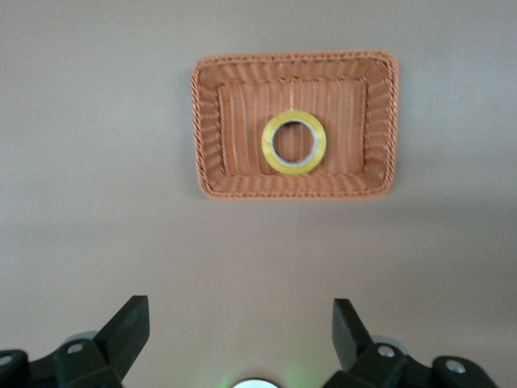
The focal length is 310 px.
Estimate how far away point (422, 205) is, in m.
0.608
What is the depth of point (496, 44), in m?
0.543
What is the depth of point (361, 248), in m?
0.633
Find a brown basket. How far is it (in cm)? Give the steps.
Position in the image: (347, 89)
Opposite edges: (194, 124), (396, 124)
Size in the image = 396 − 194 = 202 px
Real size ≈ 34.2 cm
Depth = focal length × real size ÷ size in the image = 310 × 34.2 ÷ 202 = 52.5 cm
